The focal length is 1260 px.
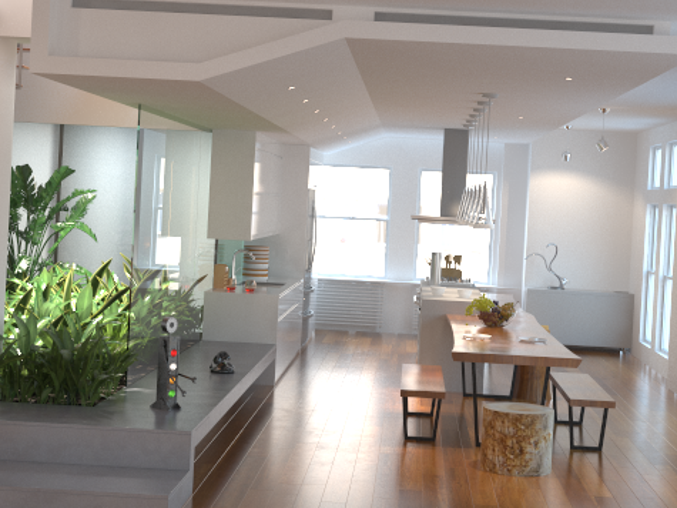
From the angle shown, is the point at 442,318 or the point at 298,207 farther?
the point at 298,207

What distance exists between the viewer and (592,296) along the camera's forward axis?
15.3 m

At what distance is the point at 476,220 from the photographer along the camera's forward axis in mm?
9207

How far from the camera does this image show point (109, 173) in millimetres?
12093

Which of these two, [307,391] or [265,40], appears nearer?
[265,40]

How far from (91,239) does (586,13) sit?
6.89 meters

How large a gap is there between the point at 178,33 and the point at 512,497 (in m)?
3.29

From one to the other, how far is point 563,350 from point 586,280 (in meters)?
6.89

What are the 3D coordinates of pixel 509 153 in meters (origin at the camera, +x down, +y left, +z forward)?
(-1.29, -2.20, 16.16)

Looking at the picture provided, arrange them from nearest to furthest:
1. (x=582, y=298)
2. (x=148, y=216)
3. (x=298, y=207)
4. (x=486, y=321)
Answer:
(x=148, y=216), (x=486, y=321), (x=298, y=207), (x=582, y=298)

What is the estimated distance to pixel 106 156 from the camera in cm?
1209

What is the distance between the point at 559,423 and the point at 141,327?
3.46 m

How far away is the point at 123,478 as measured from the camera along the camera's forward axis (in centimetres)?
682

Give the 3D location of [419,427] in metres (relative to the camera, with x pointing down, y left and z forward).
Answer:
(1.32, -0.62, 9.63)

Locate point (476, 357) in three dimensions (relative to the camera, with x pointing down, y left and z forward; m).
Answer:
(0.70, -0.94, 8.59)

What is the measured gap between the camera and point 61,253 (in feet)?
39.9

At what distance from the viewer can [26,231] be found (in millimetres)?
11071

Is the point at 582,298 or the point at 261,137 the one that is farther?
the point at 582,298

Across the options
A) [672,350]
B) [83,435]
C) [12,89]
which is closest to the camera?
[83,435]

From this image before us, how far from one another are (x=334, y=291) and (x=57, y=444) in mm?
9474

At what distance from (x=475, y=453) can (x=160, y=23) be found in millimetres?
3824

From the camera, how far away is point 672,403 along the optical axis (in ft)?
37.6

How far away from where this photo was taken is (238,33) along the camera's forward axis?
6.60 meters
